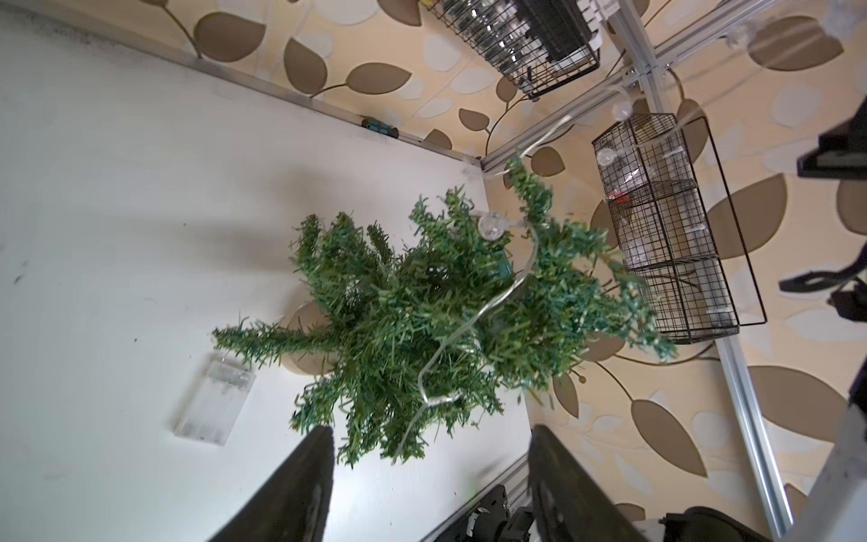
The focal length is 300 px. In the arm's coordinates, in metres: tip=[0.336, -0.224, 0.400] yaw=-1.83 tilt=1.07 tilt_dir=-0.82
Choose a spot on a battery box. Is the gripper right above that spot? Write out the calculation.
Battery box: at (214, 401)
Going straight down, the gripper lands at: (206, 410)
Error right in the picture ≈ 0.006 m
Error up in the picture ≈ 0.009 m
Picture right, in the arm's axes = (cos(yaw), sin(yaw)) = (cos(-1.83), sin(-1.83)) = (-0.256, -0.967)
Picture up, in the arm's axes = (-sin(yaw), cos(yaw)) = (0.967, -0.256)
Move = error right * picture right + error up * picture up = 0.006 * (-0.256, -0.967) + 0.009 * (0.967, -0.256) = (0.007, -0.008) m
New position = tip + move = (0.336, -0.224) + (0.007, -0.008) = (0.343, -0.232) m
Length of the move = sqrt(0.007^2 + (-0.008)^2) = 0.011 m
Lined up (within 0.02 m)? 0.011 < 0.02, so yes
